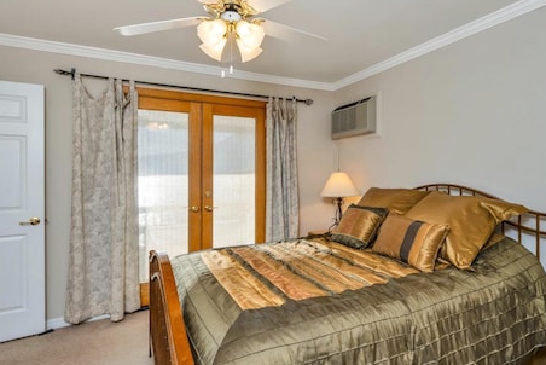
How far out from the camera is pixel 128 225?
134 inches

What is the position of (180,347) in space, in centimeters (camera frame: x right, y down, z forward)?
(-30, 56, 117)

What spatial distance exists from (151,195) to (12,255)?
1.19m

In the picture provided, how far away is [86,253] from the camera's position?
332 centimetres

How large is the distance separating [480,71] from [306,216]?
2.50 m

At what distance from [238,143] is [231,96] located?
1.75 ft

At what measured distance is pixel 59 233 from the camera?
10.8 feet

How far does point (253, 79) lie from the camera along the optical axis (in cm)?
397

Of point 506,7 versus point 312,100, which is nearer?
point 506,7

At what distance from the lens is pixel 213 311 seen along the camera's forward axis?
148 centimetres

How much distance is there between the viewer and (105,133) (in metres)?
3.34

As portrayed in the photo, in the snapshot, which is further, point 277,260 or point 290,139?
point 290,139

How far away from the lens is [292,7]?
2.38 m

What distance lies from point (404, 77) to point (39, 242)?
3667 mm

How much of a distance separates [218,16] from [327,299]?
1510 millimetres

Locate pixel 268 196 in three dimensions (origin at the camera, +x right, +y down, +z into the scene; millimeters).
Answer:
(-31, 164, 3974)

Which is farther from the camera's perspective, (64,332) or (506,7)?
(64,332)

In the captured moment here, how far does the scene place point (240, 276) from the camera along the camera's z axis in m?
1.88

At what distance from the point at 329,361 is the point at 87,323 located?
9.47 ft

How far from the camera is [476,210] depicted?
2080 millimetres

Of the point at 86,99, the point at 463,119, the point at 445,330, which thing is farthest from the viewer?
the point at 86,99

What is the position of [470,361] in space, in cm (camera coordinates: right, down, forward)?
(94, 85, 152)

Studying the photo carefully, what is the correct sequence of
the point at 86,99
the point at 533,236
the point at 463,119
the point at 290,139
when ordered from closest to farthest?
the point at 533,236, the point at 463,119, the point at 86,99, the point at 290,139
